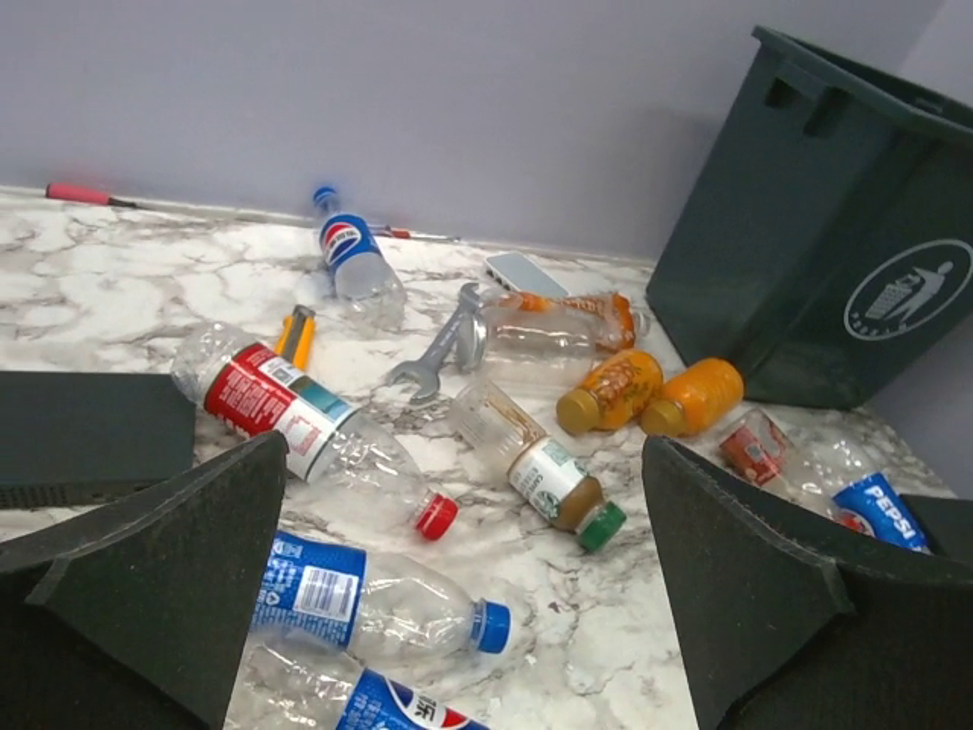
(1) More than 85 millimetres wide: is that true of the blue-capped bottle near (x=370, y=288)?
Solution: No
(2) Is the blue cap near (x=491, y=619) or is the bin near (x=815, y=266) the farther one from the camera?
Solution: I'd go with the bin.
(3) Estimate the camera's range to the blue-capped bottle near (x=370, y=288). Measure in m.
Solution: Estimated at 0.603 metres.
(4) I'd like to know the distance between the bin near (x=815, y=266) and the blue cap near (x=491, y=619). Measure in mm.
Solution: That's roughly 452 millimetres.
